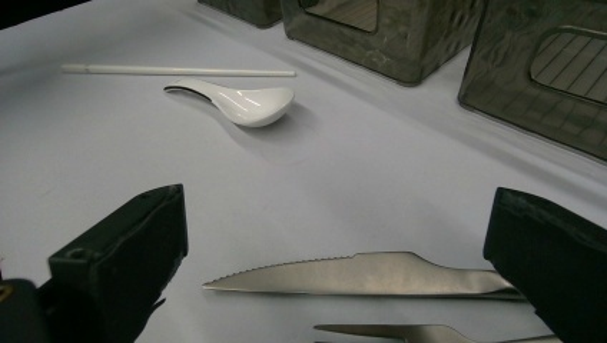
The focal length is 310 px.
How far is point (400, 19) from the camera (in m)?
0.200
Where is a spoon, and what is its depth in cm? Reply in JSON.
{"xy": [254, 107], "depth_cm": 21.4}
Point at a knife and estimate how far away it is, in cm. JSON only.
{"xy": [391, 275], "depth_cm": 13.8}
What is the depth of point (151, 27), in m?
0.368
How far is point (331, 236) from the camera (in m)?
0.156
